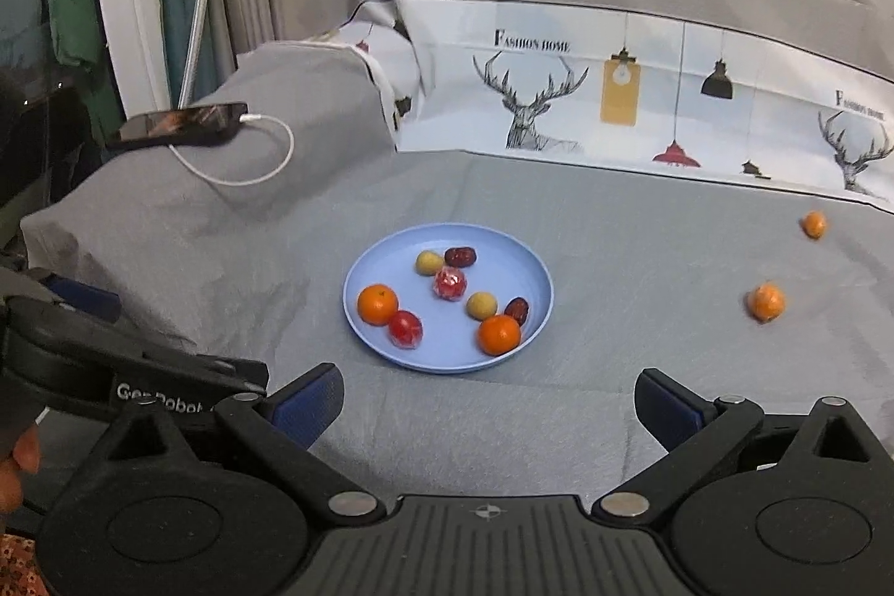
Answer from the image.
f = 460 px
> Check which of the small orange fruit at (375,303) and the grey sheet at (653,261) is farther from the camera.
the grey sheet
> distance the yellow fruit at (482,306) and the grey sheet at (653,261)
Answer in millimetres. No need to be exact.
roughly 216 mm
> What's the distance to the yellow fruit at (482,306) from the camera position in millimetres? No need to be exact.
roughly 423 mm
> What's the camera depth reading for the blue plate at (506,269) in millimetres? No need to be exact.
roughly 479 mm
